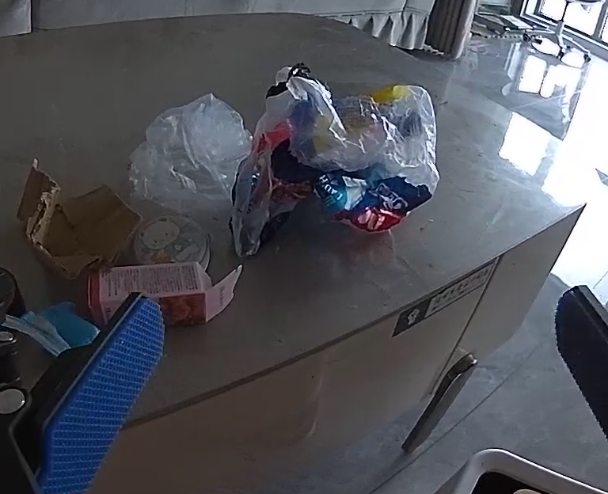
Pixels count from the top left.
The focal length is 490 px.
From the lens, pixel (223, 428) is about 0.293 m away.
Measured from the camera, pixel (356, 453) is 0.662 m away.
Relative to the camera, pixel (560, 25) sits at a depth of 2.872 m.
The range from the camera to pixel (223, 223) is 0.358 m.
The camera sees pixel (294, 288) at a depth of 0.327 m.
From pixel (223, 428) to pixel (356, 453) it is 0.431 m.
